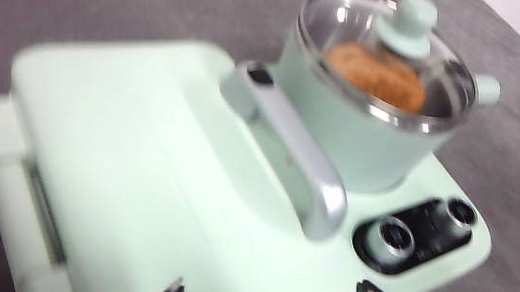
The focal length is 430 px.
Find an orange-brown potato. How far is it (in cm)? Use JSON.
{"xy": [374, 76], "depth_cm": 33.9}
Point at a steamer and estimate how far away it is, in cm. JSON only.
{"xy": [341, 129], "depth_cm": 31.6}
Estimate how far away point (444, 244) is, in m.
0.37
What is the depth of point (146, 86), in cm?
31.8
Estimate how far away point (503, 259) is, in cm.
47.4
